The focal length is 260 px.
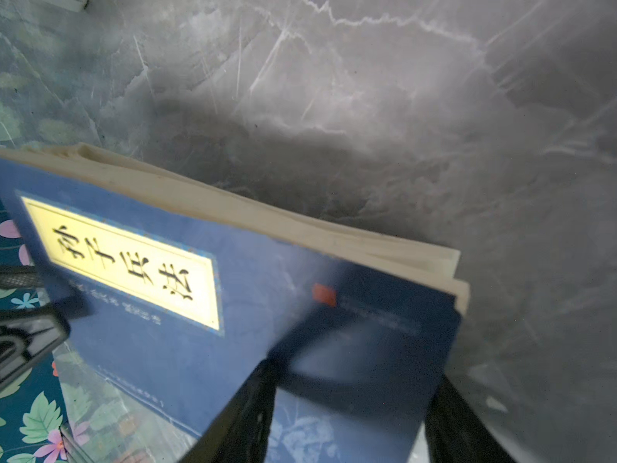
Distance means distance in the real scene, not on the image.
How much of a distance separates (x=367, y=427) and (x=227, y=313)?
0.198 ft

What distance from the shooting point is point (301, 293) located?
0.08 m

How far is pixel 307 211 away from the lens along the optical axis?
11.3cm

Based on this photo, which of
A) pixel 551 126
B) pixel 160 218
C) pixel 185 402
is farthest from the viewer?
pixel 185 402

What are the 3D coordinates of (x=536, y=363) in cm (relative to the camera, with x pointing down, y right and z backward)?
(3.8, 6.9, -7.1)

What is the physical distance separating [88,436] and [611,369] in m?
0.60

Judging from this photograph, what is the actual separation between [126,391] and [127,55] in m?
0.19

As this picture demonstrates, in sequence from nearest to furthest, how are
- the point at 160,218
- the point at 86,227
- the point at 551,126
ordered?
the point at 551,126 → the point at 160,218 → the point at 86,227

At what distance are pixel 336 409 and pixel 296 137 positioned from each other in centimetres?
9.8

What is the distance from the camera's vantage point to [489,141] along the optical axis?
6.9 centimetres

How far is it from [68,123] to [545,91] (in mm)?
341

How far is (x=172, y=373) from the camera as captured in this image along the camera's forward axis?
0.13m

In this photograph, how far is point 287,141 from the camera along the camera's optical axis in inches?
4.47

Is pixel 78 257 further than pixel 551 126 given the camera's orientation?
Yes

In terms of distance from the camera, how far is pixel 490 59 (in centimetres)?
6.5

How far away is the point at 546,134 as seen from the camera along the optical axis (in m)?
0.06

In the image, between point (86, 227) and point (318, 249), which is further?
point (86, 227)

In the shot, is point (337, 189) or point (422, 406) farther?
point (337, 189)

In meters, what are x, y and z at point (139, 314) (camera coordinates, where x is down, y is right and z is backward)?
(0.033, -0.071, -0.124)

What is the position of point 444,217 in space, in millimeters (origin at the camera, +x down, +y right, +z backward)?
(-4, 45, -80)

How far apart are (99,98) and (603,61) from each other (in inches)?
11.11

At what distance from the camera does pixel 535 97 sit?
0.198 feet

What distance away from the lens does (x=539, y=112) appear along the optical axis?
0.06m
